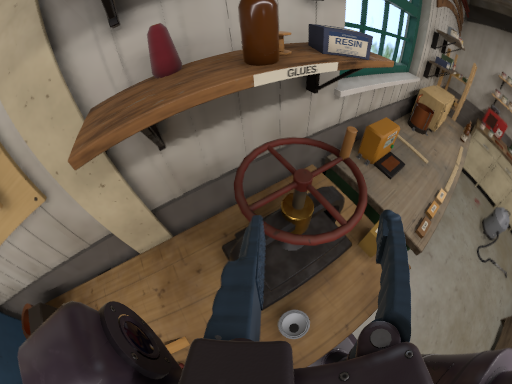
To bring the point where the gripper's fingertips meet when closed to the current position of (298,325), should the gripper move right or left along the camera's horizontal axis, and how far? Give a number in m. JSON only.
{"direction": "right", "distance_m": 0.116}

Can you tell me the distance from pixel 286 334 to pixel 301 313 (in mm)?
79

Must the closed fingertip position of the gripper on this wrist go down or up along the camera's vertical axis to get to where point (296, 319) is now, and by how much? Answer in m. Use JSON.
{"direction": "down", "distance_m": 0.338}

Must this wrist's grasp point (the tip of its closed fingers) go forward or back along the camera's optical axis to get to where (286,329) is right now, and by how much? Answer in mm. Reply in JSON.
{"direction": "forward", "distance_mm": 262}

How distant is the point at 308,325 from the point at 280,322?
0.08 meters

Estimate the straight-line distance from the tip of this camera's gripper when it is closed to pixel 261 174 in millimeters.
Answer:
663

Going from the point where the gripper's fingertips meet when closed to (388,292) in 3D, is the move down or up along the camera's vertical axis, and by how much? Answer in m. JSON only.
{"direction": "down", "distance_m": 0.017}

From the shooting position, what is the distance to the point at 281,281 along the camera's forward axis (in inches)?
20.07

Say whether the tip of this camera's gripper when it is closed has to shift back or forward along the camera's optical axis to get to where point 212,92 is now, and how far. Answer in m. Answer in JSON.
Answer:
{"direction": "forward", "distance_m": 0.043}

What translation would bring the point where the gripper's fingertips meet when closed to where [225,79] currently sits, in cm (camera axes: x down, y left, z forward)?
(-20.4, 5.3, 4.8)

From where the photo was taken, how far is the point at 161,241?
748mm

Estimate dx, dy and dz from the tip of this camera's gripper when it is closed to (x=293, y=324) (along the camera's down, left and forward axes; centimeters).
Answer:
(35.0, -10.1, 26.9)

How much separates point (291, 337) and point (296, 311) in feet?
0.27

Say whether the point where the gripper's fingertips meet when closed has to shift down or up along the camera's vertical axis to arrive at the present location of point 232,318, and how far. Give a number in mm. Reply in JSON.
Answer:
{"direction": "down", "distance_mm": 23}

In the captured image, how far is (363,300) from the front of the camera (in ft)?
1.79

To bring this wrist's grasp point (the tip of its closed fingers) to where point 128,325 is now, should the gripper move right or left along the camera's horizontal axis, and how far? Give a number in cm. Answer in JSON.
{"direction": "left", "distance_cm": 6.4}

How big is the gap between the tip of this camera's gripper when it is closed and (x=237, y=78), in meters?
0.21

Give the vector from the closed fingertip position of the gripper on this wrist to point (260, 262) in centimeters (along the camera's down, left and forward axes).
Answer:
(1.1, 0.5, -6.7)

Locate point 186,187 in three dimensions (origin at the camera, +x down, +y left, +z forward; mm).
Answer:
(-17, 261, 695)

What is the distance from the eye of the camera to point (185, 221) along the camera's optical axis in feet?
2.59
